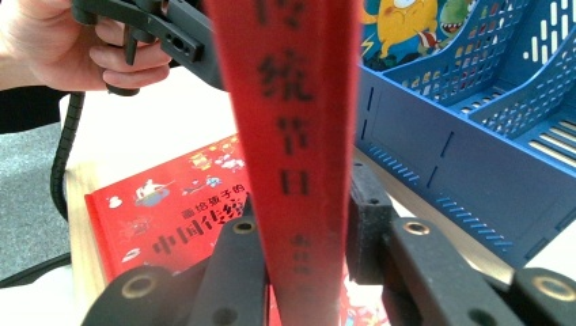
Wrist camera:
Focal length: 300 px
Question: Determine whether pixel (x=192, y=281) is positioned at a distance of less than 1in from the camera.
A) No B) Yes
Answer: A

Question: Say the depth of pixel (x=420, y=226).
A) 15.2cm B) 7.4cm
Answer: B

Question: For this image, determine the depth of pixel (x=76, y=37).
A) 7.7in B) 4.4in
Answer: A

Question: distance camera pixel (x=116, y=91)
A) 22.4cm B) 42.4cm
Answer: A

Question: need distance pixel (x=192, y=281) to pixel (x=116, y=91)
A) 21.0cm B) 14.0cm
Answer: A

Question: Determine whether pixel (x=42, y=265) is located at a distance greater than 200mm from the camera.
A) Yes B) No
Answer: A

